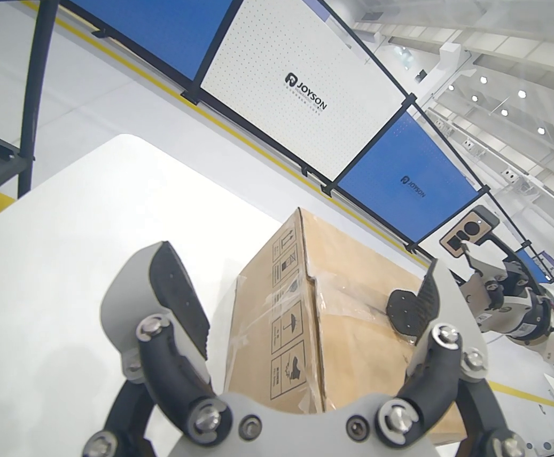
Where along the depth axis is the box seen at [331, 333], counting from the camera?
[A] 0.21 m [B] 0.43 m [C] 1.91 m [D] 0.91 m

A

Where along the depth axis is point [485, 61], counting from the camera?
[A] 13.71 m [B] 8.25 m [C] 2.98 m [D] 4.96 m

D

Where along the depth axis is point [445, 159], counting from the camera?
[A] 1.18 m [B] 2.51 m

B

Where along the depth axis is point [469, 150], counting from the camera?
[A] 11.45 m [B] 5.32 m [C] 24.65 m

B

Where along the depth axis is point [337, 184], counting from the camera?
[A] 1.77 m [B] 4.22 m [C] 6.52 m [D] 2.73 m

D

Where along the depth axis is point [528, 247], counting from the camera?
[A] 1.33 m [B] 3.15 m [C] 0.87 m [D] 2.05 m

B

Which is the more faraway one, point [429, 25] or point [149, 255]?
[A] point [429, 25] [B] point [149, 255]

A

Please determine how far apart point [528, 247] and the box seen at [331, 333] are.
[A] 4.57 m [B] 2.42 m

A

